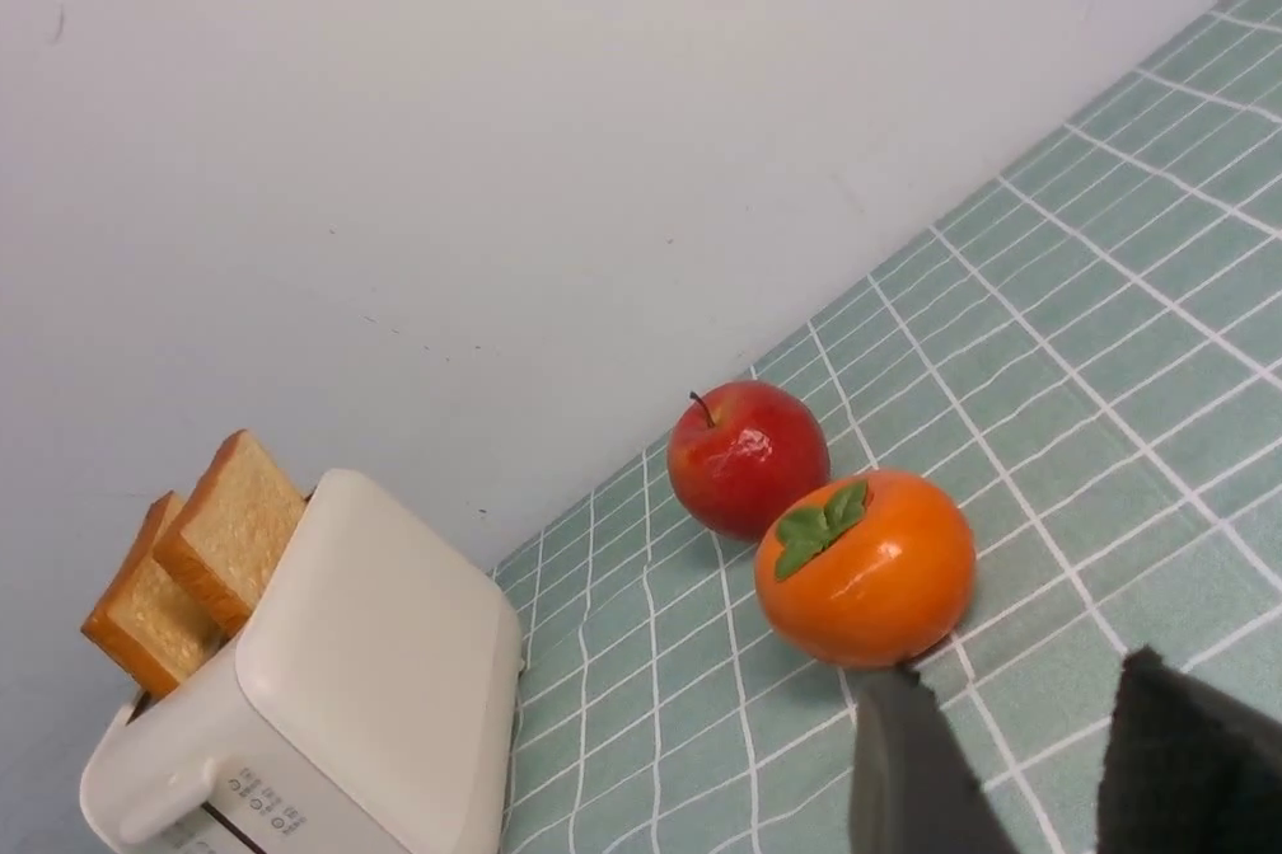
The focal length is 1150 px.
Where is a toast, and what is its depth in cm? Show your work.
Position in the image: (199, 558)
Endpoints: (187, 500), (277, 561)
Apparent size = √((277 − 187)² + (561 − 500)²) = 109 px
Physical size ≈ 5.3 cm
Distance from the camera = focal length × physical size / apparent size = 1150 × 5.3 / 109 = 55.9 cm
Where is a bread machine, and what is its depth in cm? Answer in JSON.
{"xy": [327, 723], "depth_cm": 49.3}
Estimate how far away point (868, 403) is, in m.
0.641
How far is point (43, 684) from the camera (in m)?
0.914
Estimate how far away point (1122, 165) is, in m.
0.630
